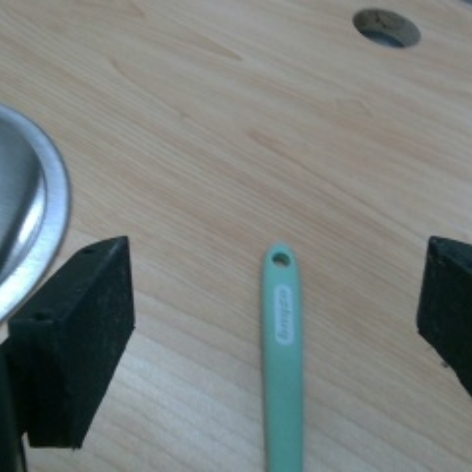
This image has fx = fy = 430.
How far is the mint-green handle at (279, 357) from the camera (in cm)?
16.3
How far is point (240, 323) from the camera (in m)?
0.165
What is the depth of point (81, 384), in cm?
7.1
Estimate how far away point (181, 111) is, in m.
0.227
